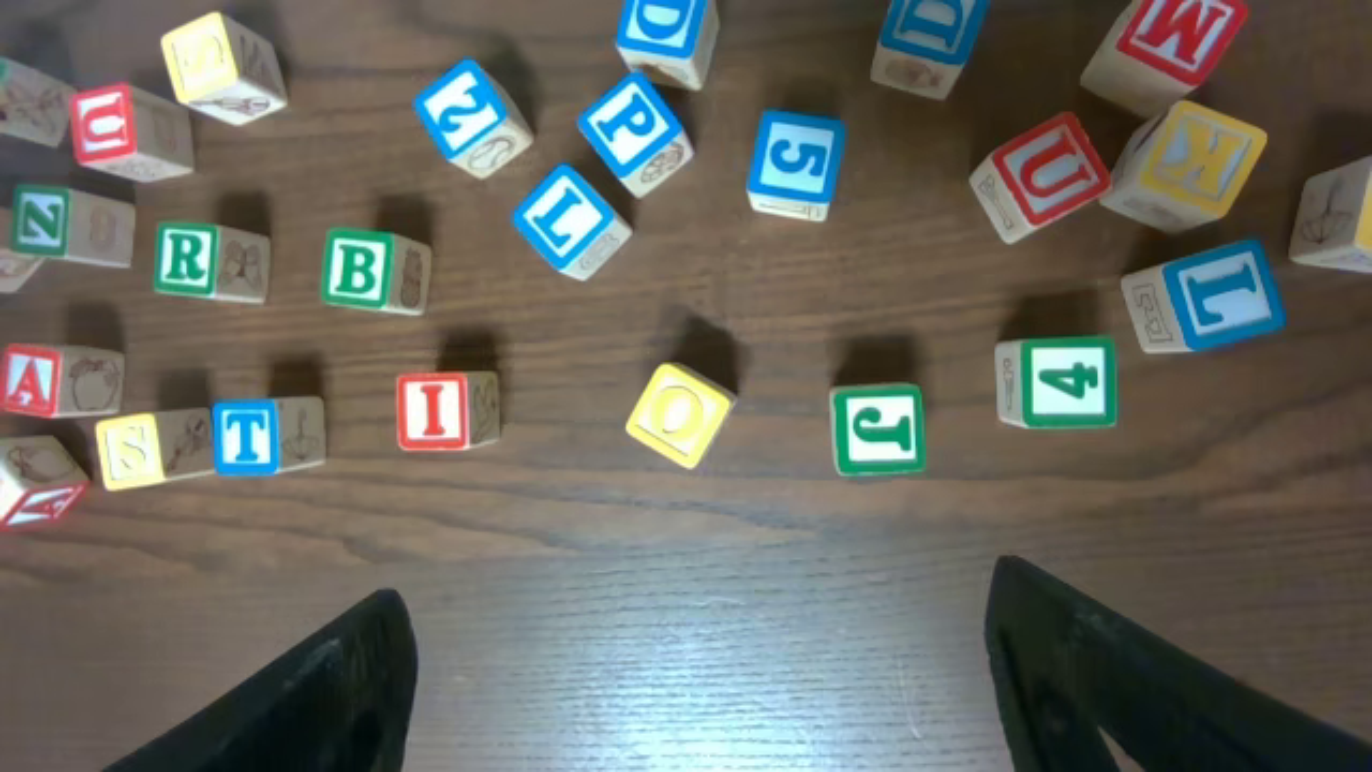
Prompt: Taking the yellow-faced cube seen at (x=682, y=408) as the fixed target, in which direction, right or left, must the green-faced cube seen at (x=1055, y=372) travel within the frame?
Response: left

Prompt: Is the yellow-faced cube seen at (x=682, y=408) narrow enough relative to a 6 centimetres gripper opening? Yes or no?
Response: yes

